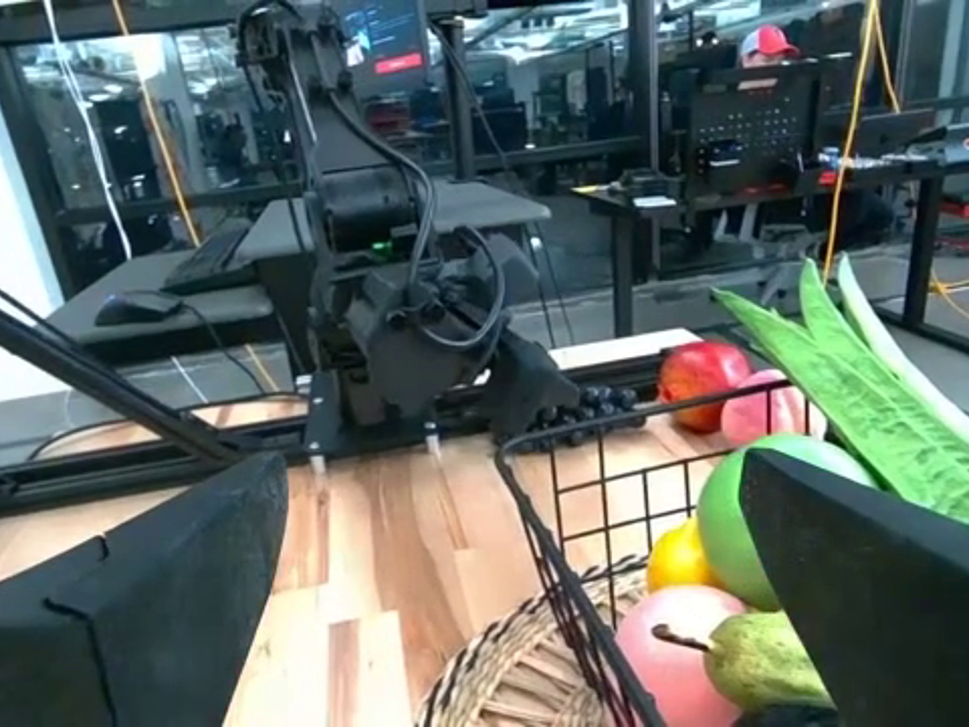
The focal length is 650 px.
[request] In end-effector terms, how much left/right and up/down until the tool tip points at the round green fruit? In metres, please.
[reply] 0.101 m to the right / 0.111 m down
[request] After a 0.3 m push forward along its pointing axis, is the end effector still shy of the round green fruit? Return a boolean.
[reply] False
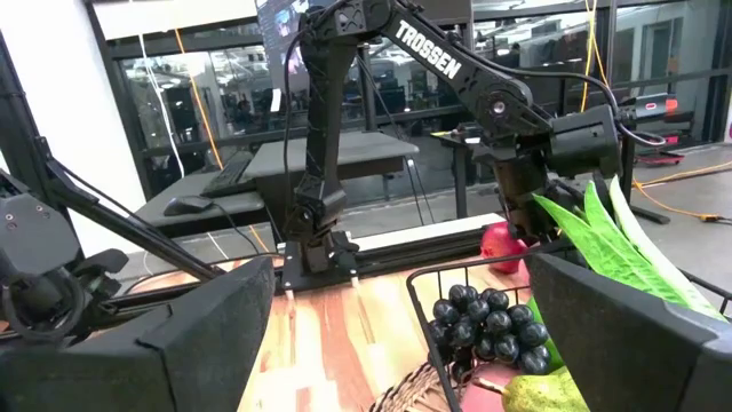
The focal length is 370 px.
[request] In end-effector terms, how much left/right and up/down until the tool tip points at the dark fruit seen at 446,314? In metres, please.
[reply] 0.062 m to the right / 0.174 m down
[request] After a 0.43 m push forward along its pointing axis, is the end effector still shy of the basket seen at 557,246? Return a boolean.
[reply] False
